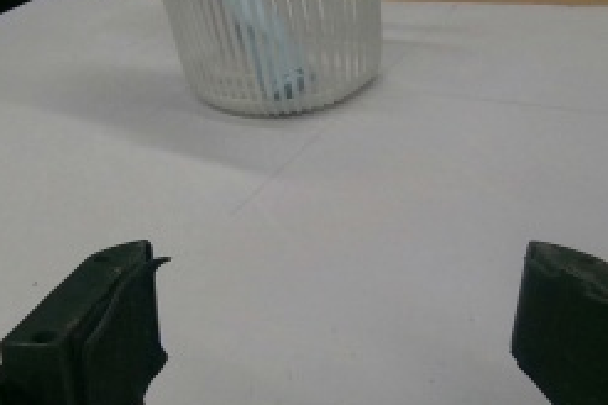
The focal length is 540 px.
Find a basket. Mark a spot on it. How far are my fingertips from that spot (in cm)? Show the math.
Where the fingertips would meet: pixel (335, 292), depth ≈ 11.2 cm
Basket: pixel (270, 40), depth ≈ 27.8 cm
Ahead = object depth − fingertip depth = 27.8 − 11.2 = 16.6 cm
Right of the fingertips ≈ -2.0 cm
Down from the fingertips ≈ -12.1 cm
Straight-line distance = √(ahead² + right² + down²) = √(16.6² + (-2.0)² + (-12.1)²) = 20.6 cm
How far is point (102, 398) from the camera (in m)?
0.07
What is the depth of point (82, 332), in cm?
7.0
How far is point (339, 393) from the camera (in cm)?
16.4
